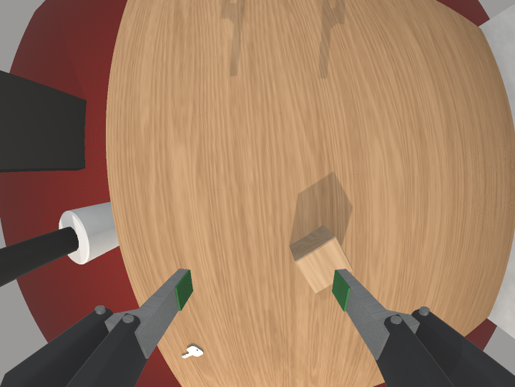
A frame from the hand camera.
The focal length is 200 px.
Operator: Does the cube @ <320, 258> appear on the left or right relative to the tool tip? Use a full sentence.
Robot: The lateral correction needed for the cube @ <320, 258> is to the right.
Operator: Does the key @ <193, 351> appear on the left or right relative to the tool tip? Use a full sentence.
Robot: The lateral correction needed for the key @ <193, 351> is to the left.
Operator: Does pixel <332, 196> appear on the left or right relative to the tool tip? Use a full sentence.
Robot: The lateral correction needed for pixel <332, 196> is to the right.
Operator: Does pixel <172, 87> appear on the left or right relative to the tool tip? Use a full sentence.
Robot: The lateral correction needed for pixel <172, 87> is to the left.
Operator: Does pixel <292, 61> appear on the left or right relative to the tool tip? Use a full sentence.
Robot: The lateral correction needed for pixel <292, 61> is to the right.
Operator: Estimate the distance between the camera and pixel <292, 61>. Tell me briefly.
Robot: The distance from the camera to pixel <292, 61> is 207 millimeters.
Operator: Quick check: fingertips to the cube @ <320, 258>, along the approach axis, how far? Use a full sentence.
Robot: The fingertips would come level with the cube @ <320, 258> after a forward move of 75 millimeters.
